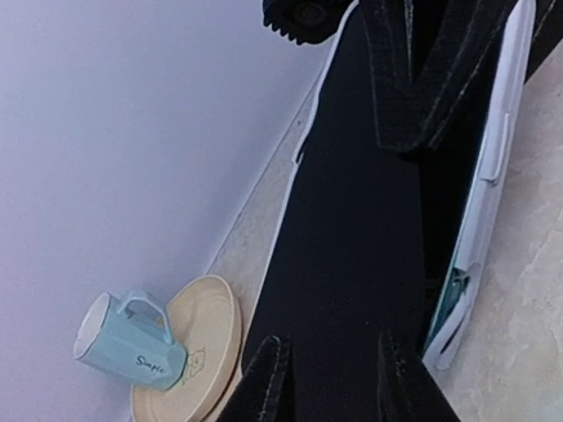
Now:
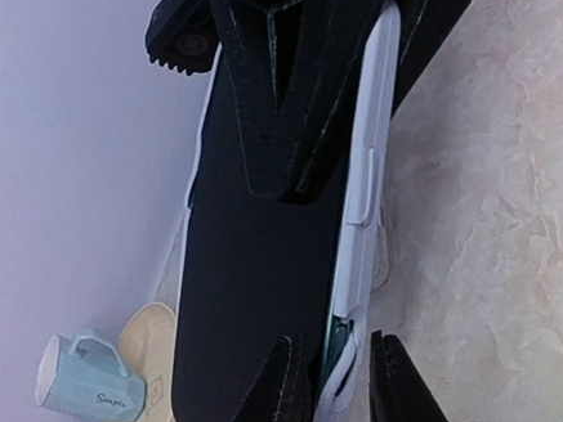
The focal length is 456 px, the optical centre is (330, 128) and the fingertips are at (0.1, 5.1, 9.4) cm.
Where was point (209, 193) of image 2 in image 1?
[320, 149]
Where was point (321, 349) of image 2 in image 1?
[435, 303]
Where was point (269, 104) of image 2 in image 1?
[405, 65]
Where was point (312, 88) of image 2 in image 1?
[458, 49]
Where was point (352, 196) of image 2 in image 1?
[487, 152]
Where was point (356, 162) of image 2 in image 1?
[493, 123]
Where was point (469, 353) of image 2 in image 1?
[529, 357]
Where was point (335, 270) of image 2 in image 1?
[461, 222]
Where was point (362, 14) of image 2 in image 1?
out of view
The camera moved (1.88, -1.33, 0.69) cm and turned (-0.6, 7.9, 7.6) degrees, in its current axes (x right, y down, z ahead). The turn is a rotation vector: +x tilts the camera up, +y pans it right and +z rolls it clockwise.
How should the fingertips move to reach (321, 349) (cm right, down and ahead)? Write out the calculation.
Same point in image 1: (435, 303)
Lens distortion: too large to triangulate
Depth: about 9.5 cm
Right of the camera: about -0.2 cm
Down from the camera: about 5.0 cm
From the fingertips = (right, down, depth) - fingertips = (-0.2, 5.0, 9.5) - (0.1, 5.1, 9.4) = (-0.3, -0.1, 0.1) cm
Is that point where the fingertips would close? yes
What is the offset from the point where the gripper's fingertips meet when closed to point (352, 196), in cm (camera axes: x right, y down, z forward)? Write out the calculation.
Same point in image 1: (487, 152)
Lens distortion: too large to triangulate
Depth: about 10.0 cm
Right of the camera = (x - centre x) * depth / focal length = (352 - 330) * 10.0 / 456 = 0.5 cm
Down from the camera = (y - centre y) * depth / focal length = (196 - 128) * 10.0 / 456 = 1.5 cm
From the fingertips = (right, down, depth) - fingertips = (0.5, 1.5, 10.0) - (0.1, 5.1, 9.4) = (0.4, -3.6, 0.6) cm
Is that point where the fingertips would close? no
